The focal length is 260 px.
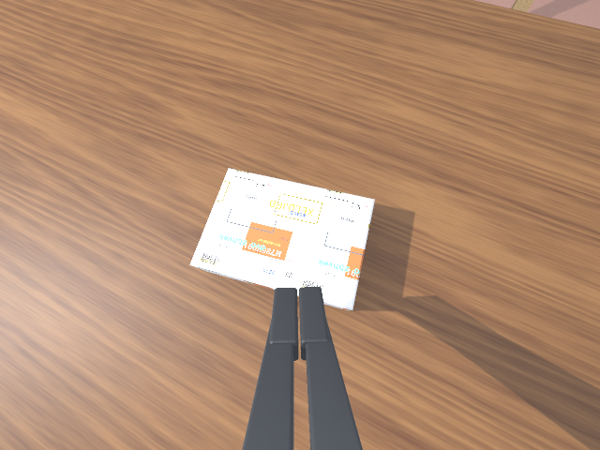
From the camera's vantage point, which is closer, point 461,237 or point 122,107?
point 461,237

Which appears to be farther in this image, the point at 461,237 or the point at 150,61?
the point at 150,61

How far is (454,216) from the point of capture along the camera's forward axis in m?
0.15

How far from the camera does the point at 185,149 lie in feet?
0.60

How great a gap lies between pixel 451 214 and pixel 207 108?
17.9cm

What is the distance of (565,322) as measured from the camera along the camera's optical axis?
0.436 feet

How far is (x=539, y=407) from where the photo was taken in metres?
0.12

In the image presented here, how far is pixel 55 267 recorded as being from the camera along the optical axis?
16.0cm

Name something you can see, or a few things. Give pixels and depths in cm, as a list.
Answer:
- box (286, 236): 13.4 cm

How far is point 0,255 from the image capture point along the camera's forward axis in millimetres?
165

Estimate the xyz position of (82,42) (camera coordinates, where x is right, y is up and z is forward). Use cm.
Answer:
(-18.5, 15.5, 22.4)

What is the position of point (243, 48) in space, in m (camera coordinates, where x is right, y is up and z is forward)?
(-0.045, 0.141, 0.210)

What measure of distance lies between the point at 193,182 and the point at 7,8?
0.906 ft

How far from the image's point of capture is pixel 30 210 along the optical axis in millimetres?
174

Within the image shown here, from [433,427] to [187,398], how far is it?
0.12 m

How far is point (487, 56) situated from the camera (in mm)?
191

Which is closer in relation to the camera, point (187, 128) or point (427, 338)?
point (427, 338)

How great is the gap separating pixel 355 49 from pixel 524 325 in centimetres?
21.0
